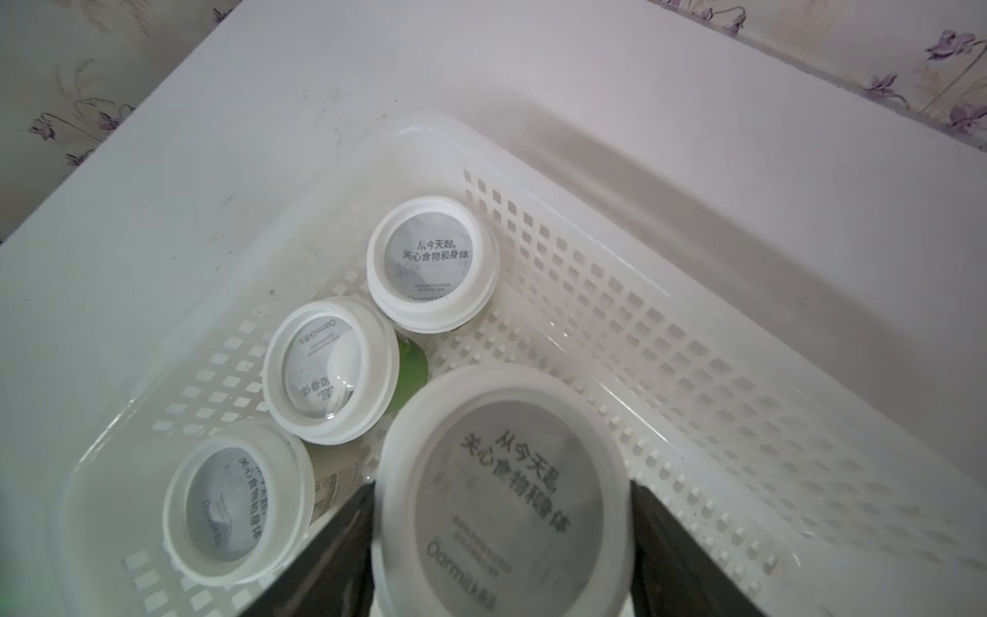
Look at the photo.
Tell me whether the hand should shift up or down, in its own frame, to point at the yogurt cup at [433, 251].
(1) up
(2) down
1

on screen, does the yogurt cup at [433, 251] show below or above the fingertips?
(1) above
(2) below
1

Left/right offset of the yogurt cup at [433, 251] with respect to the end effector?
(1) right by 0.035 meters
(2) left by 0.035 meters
2

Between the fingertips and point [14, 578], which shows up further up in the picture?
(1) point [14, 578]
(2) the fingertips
2

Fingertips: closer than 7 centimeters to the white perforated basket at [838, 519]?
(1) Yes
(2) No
2

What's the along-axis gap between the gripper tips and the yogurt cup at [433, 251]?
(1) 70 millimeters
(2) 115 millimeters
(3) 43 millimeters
2

